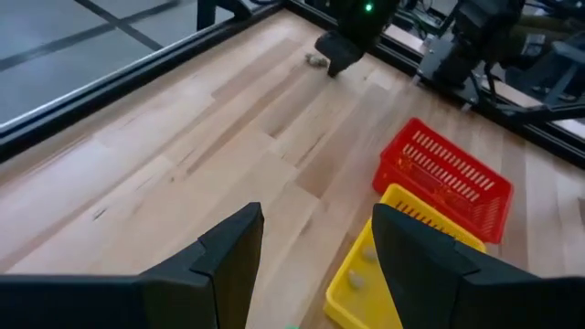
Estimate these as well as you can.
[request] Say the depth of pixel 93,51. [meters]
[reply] 1.650 meters
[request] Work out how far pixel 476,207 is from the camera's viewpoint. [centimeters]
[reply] 39.6 centimeters
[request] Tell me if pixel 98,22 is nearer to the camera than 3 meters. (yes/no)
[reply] yes
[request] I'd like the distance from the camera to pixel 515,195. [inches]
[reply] 17.7 inches
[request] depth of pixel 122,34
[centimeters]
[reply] 181.3 centimeters
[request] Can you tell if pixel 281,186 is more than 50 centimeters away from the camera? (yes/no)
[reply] no
